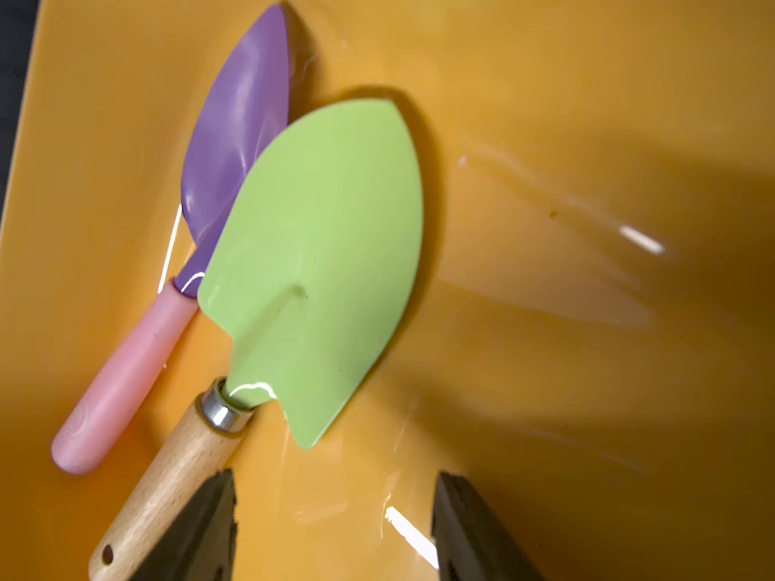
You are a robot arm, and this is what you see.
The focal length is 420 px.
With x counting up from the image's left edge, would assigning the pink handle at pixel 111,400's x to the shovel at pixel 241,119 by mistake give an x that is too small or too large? Too small
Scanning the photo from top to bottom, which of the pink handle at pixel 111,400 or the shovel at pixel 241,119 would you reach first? The shovel
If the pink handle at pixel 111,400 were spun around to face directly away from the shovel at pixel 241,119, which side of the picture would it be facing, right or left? Left
